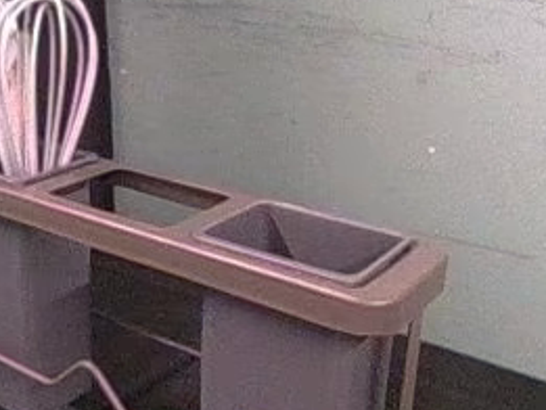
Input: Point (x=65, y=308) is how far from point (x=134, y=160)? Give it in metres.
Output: 0.704 metres
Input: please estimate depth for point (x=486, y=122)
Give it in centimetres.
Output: 81.9 centimetres
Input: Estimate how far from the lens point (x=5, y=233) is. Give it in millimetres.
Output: 352 millimetres
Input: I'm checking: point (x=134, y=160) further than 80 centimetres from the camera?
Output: yes
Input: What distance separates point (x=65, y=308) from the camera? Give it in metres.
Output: 0.378 metres
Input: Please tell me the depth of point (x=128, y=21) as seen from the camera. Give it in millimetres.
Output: 1012 millimetres
